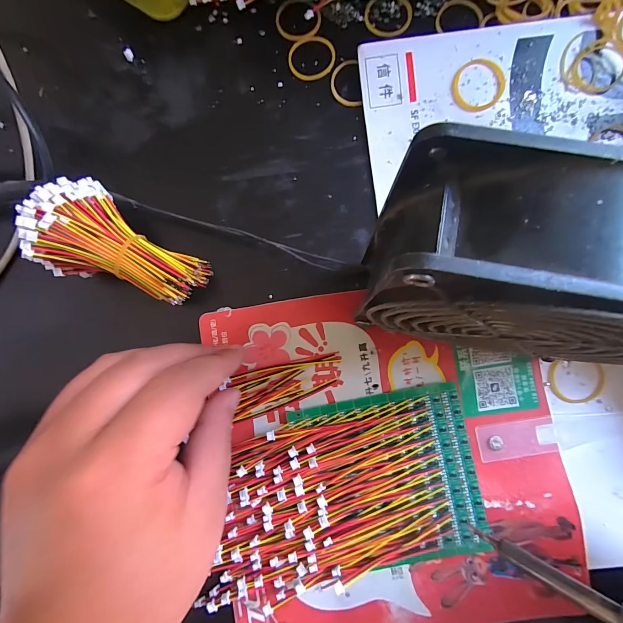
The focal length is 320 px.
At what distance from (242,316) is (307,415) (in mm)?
71

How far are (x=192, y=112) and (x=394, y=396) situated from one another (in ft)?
0.72

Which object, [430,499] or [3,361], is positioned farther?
[3,361]

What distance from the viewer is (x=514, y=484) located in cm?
18.3

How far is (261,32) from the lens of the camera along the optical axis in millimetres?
212

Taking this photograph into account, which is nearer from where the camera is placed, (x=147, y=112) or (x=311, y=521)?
(x=311, y=521)

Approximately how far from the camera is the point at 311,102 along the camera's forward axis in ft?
0.69

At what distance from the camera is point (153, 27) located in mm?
214

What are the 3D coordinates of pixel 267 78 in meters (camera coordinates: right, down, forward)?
(-0.029, -0.153, 0.210)

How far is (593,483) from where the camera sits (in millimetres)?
186

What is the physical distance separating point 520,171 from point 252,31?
0.22m

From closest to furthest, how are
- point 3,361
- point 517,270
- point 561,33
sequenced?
point 517,270
point 561,33
point 3,361

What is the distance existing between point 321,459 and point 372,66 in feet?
0.78

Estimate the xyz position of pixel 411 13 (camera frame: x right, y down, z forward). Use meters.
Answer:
(0.066, -0.195, 0.210)

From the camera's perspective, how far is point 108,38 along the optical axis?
0.21m

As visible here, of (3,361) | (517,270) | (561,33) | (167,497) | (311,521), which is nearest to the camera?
(517,270)

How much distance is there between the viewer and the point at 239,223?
20.4 centimetres

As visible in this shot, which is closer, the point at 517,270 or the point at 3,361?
the point at 517,270

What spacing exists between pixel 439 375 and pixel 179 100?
9.47 inches

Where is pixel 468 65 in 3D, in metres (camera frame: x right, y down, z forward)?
(0.098, -0.153, 0.200)

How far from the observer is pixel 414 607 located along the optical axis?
0.590 ft

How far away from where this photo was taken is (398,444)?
0.610 feet

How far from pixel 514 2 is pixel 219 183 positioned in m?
0.22
